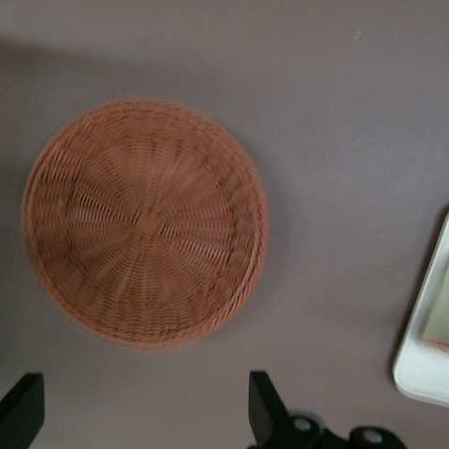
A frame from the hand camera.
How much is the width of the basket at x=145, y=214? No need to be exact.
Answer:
11 inches
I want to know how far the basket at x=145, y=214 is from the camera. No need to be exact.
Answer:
18 inches
